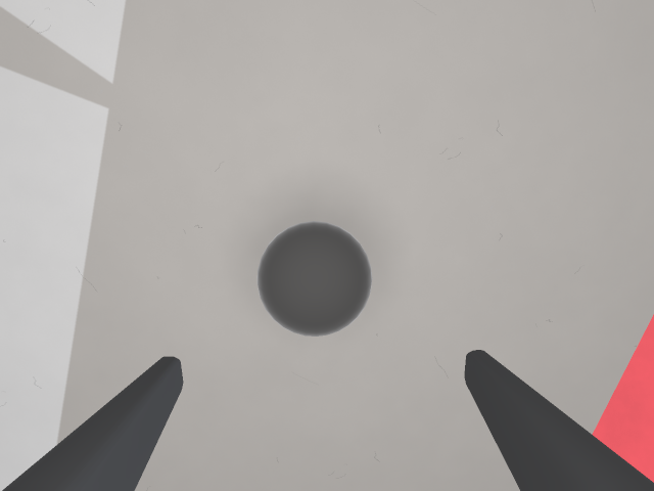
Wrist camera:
**Question:** Sideways distance, fingertips to the ball, in centimeters? Answer in JSON. Count right as positive.
**Answer:** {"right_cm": -0.4}

**Question:** left or right of the jaws: the spot at column 534, row 101
Answer in JSON.
**Answer:** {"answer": "right"}

**Question:** What's the distance from my viewpoint to the ball, in centimeters? Answer in JSON.
**Answer:** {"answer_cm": 19.6}

**Question:** Does the end effector have to travel left to line up with the spot at column 351, row 179? Answer in JSON.
**Answer:** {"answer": false}

**Question:** How far does the hand need to go straight ahead to be even with the spot at column 238, row 100, in centimeters? Answer in JSON.
**Answer:** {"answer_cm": 15.5}

